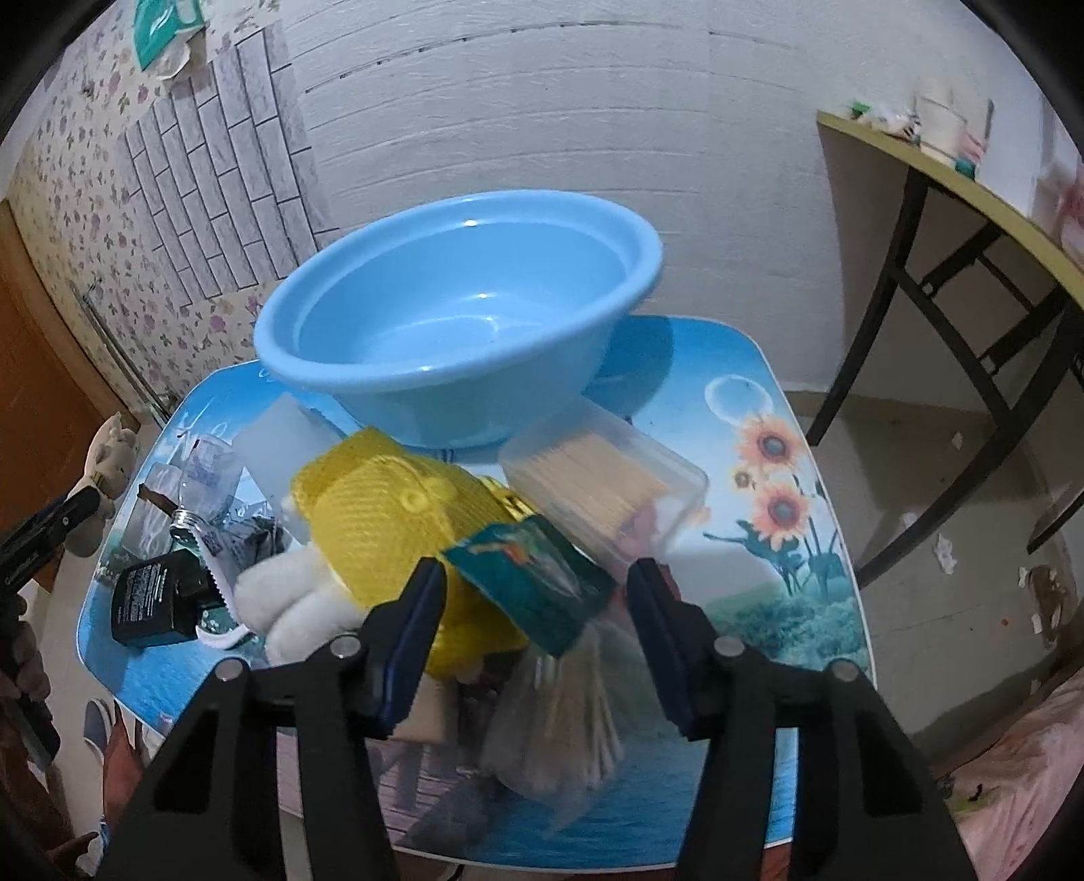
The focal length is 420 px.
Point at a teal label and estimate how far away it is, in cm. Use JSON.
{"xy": [542, 582], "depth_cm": 13.3}
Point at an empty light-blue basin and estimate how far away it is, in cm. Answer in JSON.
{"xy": [461, 318], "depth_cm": 33.7}
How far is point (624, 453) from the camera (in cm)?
22.5
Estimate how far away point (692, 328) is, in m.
0.308
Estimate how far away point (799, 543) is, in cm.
18.5
